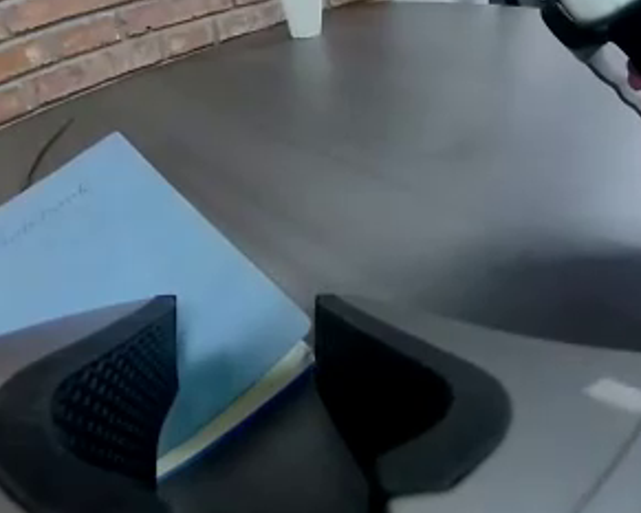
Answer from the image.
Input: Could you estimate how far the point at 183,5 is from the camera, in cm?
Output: 43.3
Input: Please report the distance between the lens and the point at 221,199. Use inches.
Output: 7.8
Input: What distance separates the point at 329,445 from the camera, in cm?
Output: 11.1
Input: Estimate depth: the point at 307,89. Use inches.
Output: 12.4
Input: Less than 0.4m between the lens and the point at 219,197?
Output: yes
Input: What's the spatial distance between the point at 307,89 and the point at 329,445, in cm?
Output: 31.1
